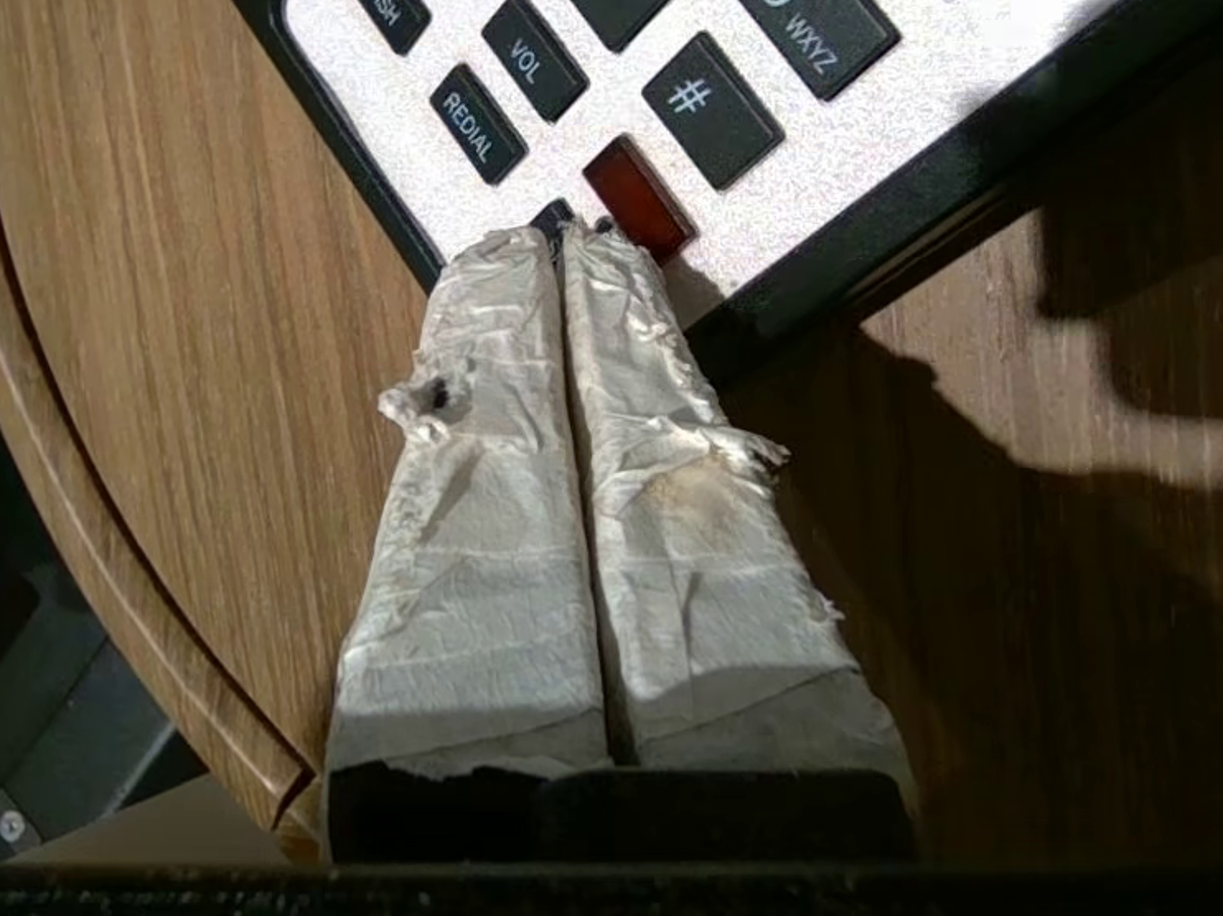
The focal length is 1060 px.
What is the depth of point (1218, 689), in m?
0.13
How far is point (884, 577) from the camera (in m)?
0.15
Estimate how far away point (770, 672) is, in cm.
7.2
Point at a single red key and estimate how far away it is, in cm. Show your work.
Location: (637, 196)
Endpoints: (603, 152), (675, 255)
Apparent size = √((675 − 603)² + (255 − 152)²) = 126 px
Real size ≈ 1.5 cm
Depth = focal length × real size ÷ apparent size = 1060 × 1.5 ÷ 126 = 12.6 cm
